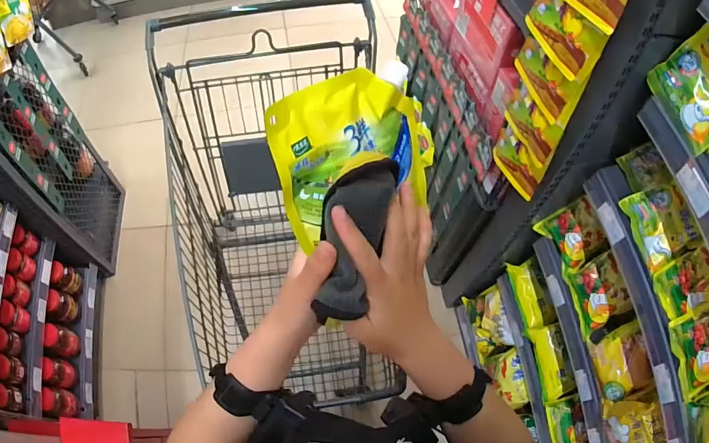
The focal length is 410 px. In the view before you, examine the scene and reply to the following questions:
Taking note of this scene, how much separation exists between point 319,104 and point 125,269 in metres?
1.510

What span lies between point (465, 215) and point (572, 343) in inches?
18.87

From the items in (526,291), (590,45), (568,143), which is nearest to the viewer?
(590,45)

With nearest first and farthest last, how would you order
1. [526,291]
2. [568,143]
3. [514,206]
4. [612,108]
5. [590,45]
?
[590,45] → [612,108] → [568,143] → [514,206] → [526,291]

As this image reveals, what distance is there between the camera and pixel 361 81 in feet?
1.027

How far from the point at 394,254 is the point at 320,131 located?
0.375 feet

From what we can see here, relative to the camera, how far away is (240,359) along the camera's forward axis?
340mm

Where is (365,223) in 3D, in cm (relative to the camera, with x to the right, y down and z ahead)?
(0.8, 0.1, 30.6)

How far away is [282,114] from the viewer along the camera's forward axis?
0.271 m

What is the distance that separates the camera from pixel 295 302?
1.023ft

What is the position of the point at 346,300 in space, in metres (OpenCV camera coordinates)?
(-0.005, 0.058, 0.298)

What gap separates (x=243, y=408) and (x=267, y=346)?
0.082 meters

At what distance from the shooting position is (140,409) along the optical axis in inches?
48.15

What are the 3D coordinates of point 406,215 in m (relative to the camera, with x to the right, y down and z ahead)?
(0.042, -0.004, 0.332)

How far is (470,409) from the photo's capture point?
35.5 centimetres

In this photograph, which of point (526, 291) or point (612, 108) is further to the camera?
point (526, 291)

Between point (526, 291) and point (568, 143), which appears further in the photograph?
point (526, 291)

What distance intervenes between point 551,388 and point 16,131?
1.622 meters

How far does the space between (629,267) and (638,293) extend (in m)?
0.051

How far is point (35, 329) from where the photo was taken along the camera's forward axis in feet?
3.092

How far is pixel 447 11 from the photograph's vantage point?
3.567ft

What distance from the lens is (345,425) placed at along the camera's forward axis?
0.682 metres
